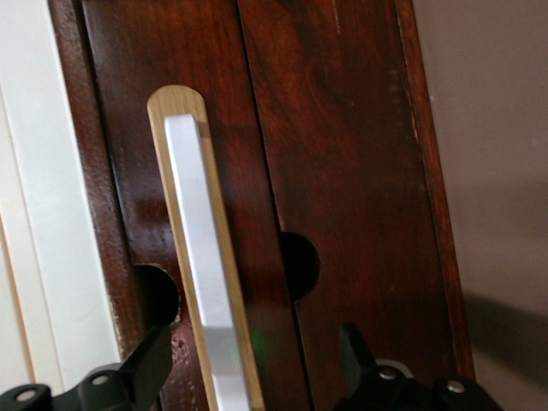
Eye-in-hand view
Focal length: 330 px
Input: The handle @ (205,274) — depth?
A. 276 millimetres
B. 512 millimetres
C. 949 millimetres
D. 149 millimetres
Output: D
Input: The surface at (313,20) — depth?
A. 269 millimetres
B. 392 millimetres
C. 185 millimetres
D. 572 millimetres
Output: C
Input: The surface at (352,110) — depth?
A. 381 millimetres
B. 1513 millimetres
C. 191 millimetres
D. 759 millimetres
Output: C
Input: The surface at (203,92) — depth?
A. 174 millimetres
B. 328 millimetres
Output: A
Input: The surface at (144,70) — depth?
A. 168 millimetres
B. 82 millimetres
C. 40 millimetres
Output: A
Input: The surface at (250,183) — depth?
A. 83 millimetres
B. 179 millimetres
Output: B
